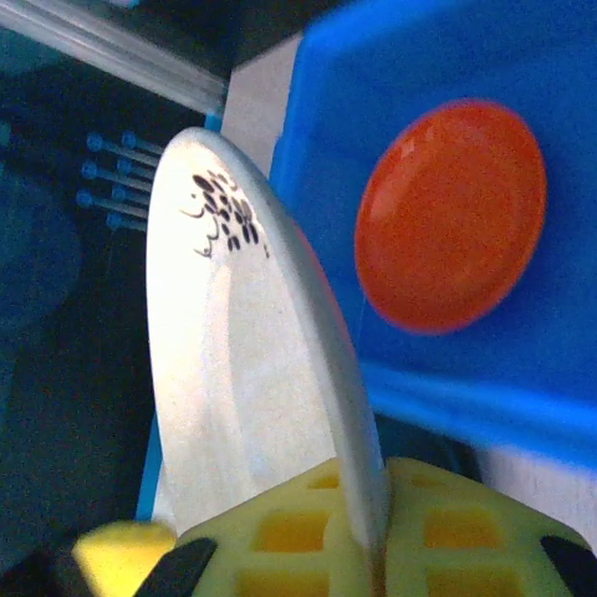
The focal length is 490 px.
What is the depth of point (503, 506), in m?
0.070
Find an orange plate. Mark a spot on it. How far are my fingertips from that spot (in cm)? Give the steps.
Where the fingertips would meet: pixel (377, 484), depth ≈ 9.3 cm
Orange plate: pixel (452, 208), depth ≈ 32.5 cm
Forward = object depth − fingertip depth = 32.5 − 9.3 = 23.2 cm
Right of the fingertips ≈ 5.3 cm
Down from the fingertips ≈ -9.8 cm
Distance = √(forward² + right² + down²) = √(23.2² + 5.3² + (-9.8)²) = 25.7 cm
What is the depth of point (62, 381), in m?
0.615
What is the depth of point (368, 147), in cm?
37.5
